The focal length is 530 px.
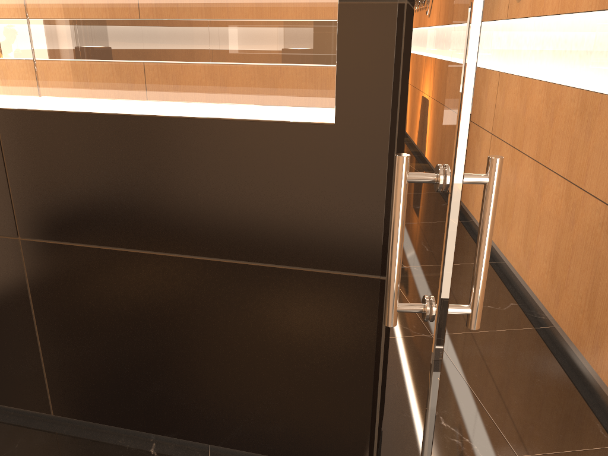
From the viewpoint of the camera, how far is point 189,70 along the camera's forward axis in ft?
5.70

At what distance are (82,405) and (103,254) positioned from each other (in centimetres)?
79

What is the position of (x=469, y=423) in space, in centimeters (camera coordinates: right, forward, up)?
(78, 249, -92)

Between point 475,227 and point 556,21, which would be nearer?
point 556,21

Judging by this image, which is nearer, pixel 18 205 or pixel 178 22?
pixel 178 22

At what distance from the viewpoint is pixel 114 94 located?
1.83 m

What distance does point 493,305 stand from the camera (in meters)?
3.59

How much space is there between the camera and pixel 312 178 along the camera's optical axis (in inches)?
69.3

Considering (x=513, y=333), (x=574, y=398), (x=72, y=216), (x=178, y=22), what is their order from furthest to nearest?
(x=513, y=333)
(x=574, y=398)
(x=72, y=216)
(x=178, y=22)

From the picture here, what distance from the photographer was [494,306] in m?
3.58

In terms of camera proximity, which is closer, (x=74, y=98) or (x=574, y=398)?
(x=74, y=98)

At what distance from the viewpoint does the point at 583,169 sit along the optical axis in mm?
2895

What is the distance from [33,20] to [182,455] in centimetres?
181

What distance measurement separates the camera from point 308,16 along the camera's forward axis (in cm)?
160

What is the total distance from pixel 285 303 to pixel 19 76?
126 centimetres

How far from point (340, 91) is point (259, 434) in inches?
56.1

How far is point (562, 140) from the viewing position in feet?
10.4

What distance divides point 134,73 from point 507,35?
3.42 meters

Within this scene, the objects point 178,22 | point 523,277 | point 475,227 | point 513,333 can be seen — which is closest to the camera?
point 178,22

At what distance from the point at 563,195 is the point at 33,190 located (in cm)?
281

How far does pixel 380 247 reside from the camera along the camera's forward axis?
178 centimetres

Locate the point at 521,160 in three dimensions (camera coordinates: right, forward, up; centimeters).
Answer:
(158, 384, 50)

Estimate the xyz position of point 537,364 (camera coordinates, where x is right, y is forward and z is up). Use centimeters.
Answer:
(131, 295, -76)
